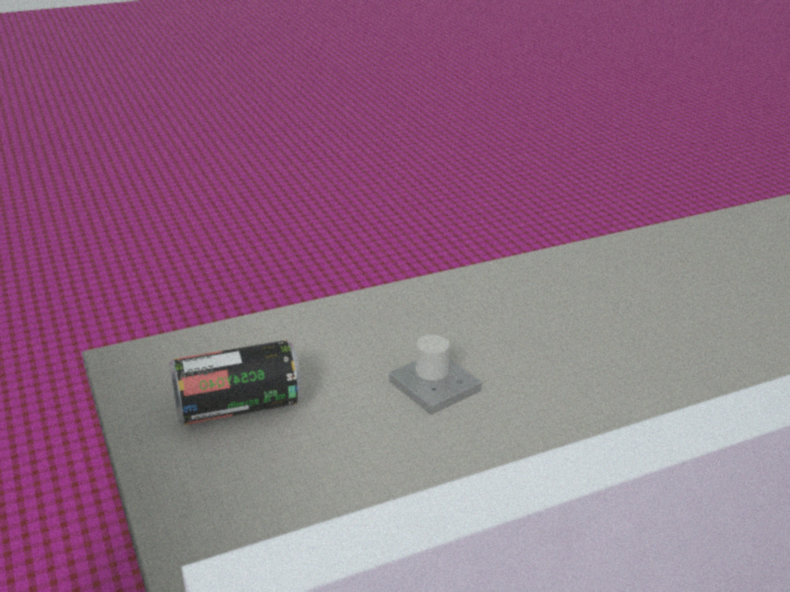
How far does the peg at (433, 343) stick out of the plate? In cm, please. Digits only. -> 3.5
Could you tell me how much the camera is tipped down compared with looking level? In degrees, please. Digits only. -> 31
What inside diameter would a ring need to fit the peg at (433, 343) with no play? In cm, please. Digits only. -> 3.4
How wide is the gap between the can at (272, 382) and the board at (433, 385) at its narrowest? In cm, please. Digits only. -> 9.9
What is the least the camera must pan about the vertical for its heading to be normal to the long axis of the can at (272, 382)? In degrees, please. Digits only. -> 18
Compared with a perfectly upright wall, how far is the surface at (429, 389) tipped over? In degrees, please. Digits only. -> 89
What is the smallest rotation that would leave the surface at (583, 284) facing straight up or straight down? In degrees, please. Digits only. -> 0
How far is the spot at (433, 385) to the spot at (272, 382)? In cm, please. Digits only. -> 16.9
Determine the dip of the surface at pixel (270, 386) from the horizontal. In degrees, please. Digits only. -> 72
